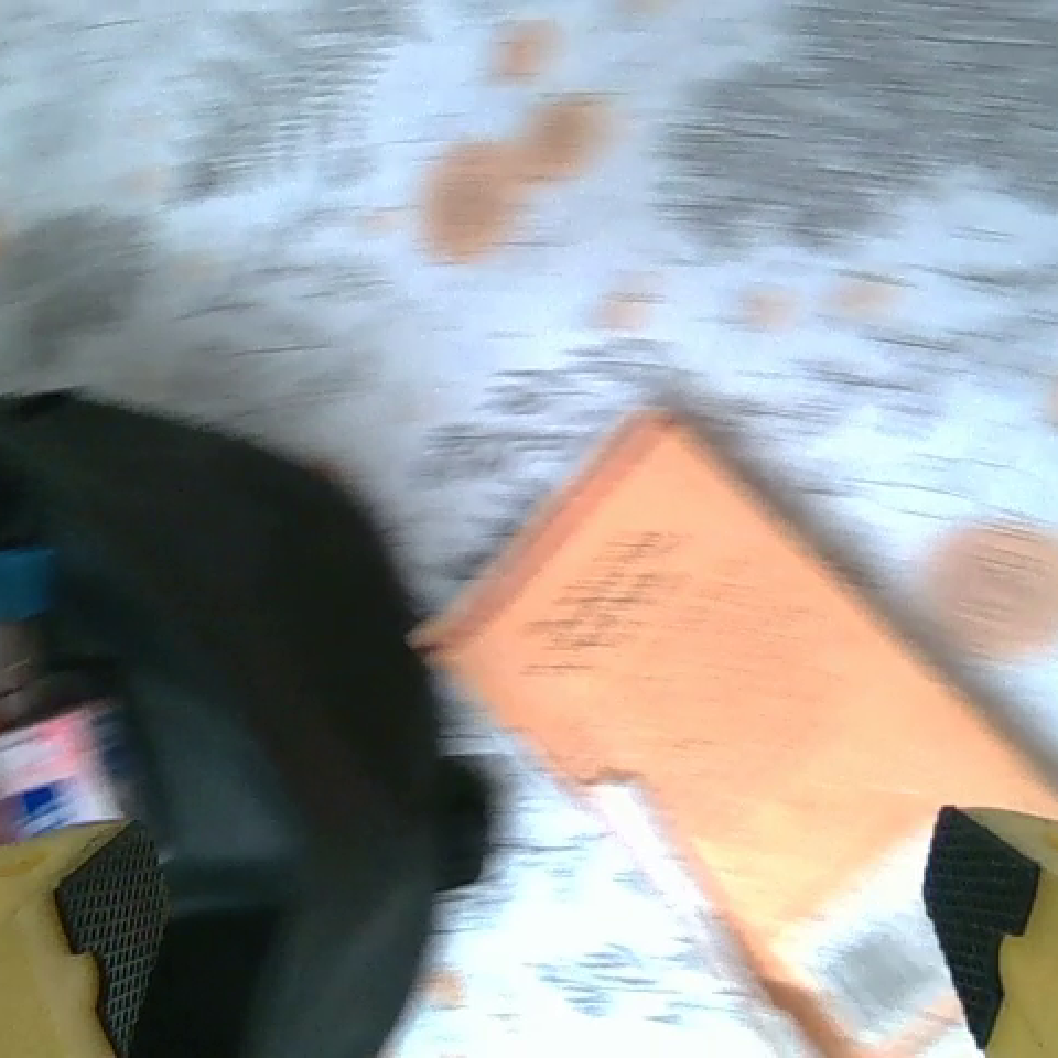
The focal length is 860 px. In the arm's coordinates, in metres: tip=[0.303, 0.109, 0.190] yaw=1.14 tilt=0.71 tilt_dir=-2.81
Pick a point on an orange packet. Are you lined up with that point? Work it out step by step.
Orange packet: pixel (770, 686)
Spot straight below the gripper: (839, 686)
Offset right in the image ≈ -0.018 m
Offset up in the image ≈ -0.001 m
Image right, in the arm's axes = (cos(yaw), sin(yaw)) = (cos(1.14), sin(1.14)) = (0.418, 0.909)
Image up, in the arm's axes = (-sin(yaw), cos(yaw)) = (-0.909, 0.418)
Move = offset right · image right + offset up · image up = -0.018 · (0.418, 0.909) + (-0.001) · (-0.909, 0.418) = (-0.007, -0.017) m
Target = tip + move = (0.303, 0.109) + (-0.007, -0.017) = (0.296, 0.092) m
Distance to move = √((-0.007)² + (-0.017)²) = 0.018 m
Lined up (within 0.02 m)? 0.018 < 0.02, so yes
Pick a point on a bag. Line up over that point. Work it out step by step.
Bag: pixel (199, 640)
Spot straight below the gripper: (839, 686)
Offset right in the image ≈ -0.152 m
Offset up in the image ≈ 0.015 m
Image right, in the arm's axes = (cos(yaw), sin(yaw)) = (cos(1.14), sin(1.14)) = (0.418, 0.909)
Image up, in the arm's axes = (-sin(yaw), cos(yaw)) = (-0.909, 0.418)
Move = offset right · image right + offset up · image up = -0.152 · (0.418, 0.909) + 0.015 · (-0.909, 0.418) = (-0.077, -0.132) m
Target = tip + move = (0.303, 0.109) + (-0.077, -0.132) = (0.226, -0.023) m
Distance to move = √((-0.077)² + (-0.132)²) = 0.153 m
Lined up before moving (within 0.02 m)? 0.153 ≥ 0.02, so no
